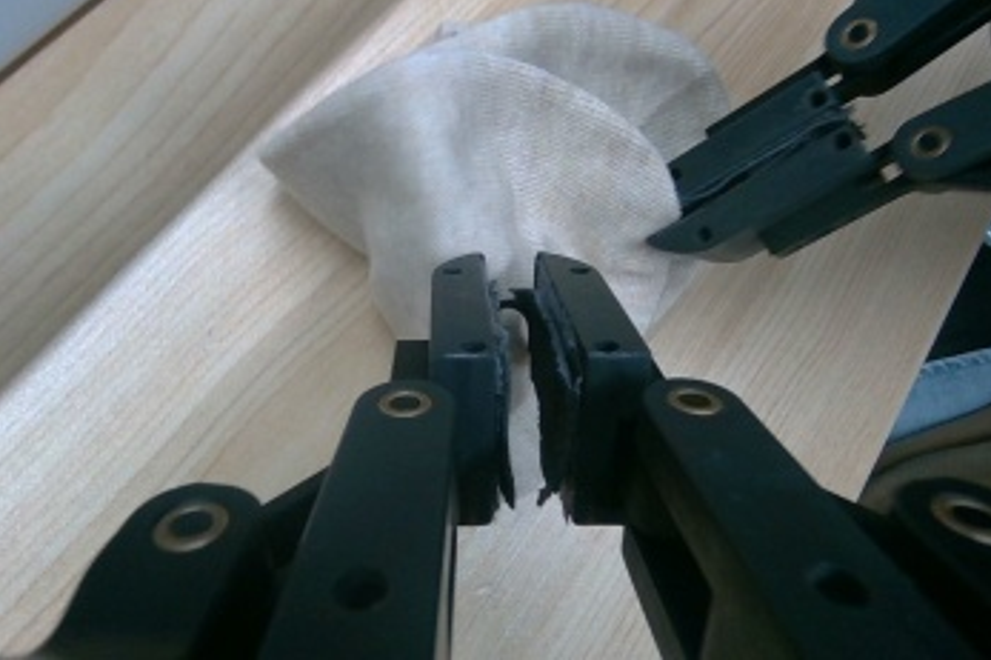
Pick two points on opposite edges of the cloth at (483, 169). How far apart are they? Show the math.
True size ≈ 6.9 cm
Edges: (278, 175), (664, 165)
Apparent size = √((664 - 278)² + (175 - 165)²) = 386 px
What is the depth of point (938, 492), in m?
0.060
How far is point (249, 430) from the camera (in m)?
0.129
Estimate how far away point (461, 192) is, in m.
0.098
